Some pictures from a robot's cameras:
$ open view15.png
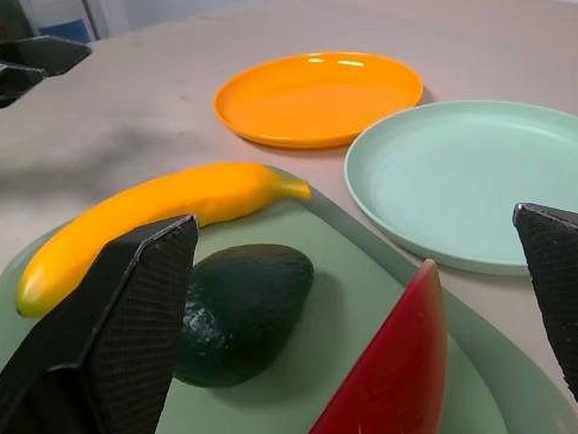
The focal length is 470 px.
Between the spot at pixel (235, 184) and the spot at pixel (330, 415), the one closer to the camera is the spot at pixel (330, 415).
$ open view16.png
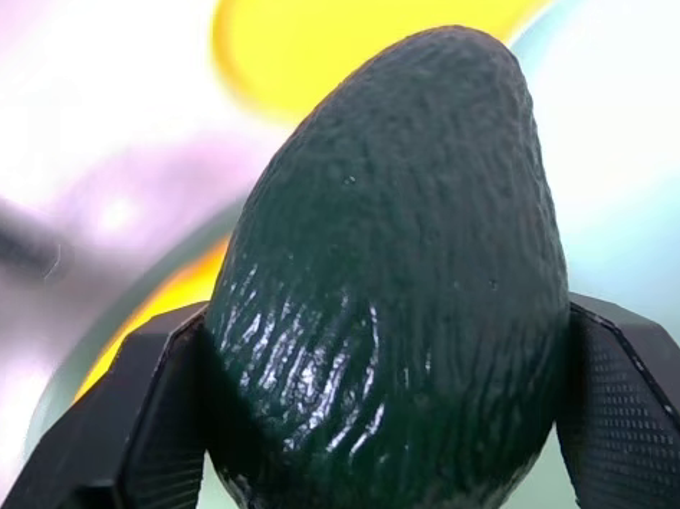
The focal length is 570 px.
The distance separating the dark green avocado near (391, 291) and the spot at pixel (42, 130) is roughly 0.382 m.
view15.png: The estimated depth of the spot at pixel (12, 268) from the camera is 0.316 m.
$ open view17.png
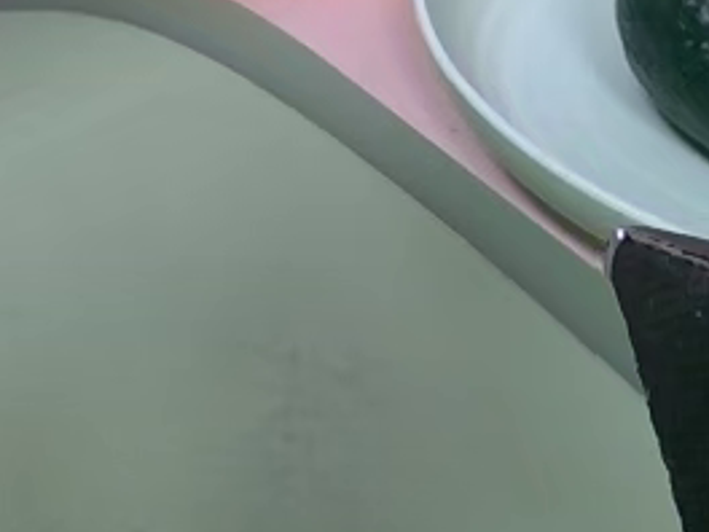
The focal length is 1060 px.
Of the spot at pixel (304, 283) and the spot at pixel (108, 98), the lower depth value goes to the spot at pixel (304, 283).
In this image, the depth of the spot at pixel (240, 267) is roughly 0.215 m.
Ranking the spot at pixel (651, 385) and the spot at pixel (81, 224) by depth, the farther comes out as the spot at pixel (81, 224).
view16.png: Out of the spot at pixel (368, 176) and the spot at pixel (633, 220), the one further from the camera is the spot at pixel (633, 220).
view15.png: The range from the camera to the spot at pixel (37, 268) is 0.262 m.
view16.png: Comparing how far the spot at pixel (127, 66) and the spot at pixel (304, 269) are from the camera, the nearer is the spot at pixel (304, 269).
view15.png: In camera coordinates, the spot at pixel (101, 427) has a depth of 0.063 m.
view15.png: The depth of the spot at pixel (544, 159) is 0.330 m.
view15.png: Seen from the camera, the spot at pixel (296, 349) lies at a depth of 0.236 m.
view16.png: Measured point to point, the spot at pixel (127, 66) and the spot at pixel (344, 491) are 0.373 m apart.
